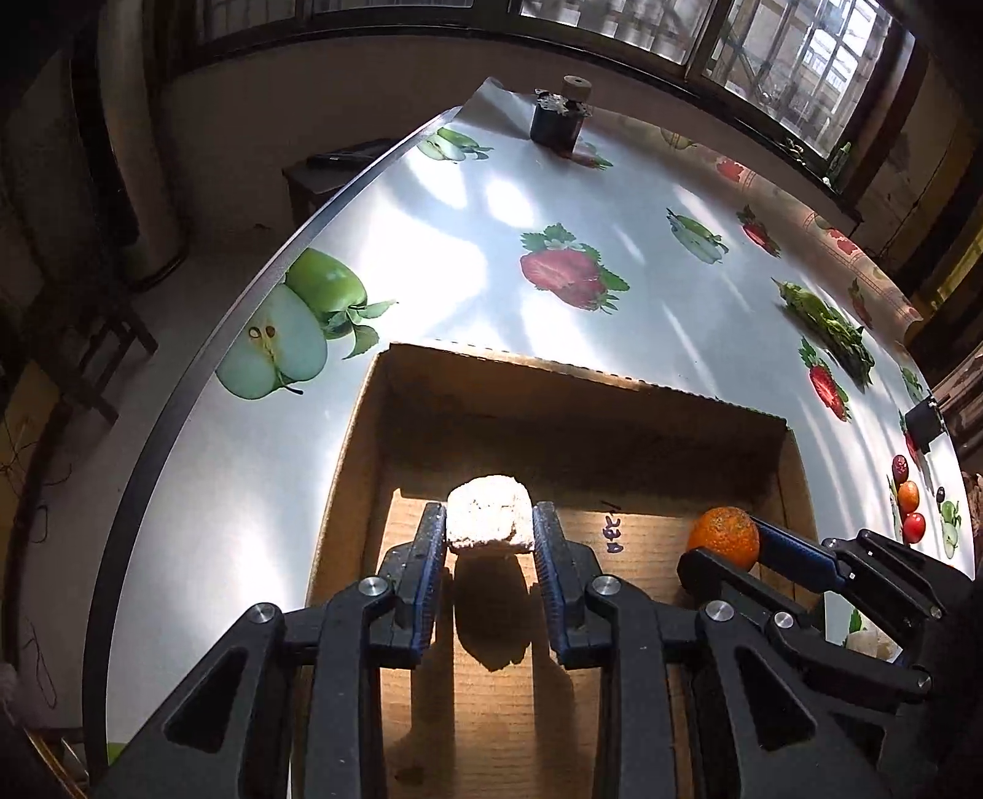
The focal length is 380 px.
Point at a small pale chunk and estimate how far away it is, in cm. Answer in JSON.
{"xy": [489, 511], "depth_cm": 10.0}
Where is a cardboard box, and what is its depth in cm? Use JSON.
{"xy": [489, 716], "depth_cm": 10.3}
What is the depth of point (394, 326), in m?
0.182
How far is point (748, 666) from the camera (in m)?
0.048
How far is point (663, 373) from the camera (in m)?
0.200
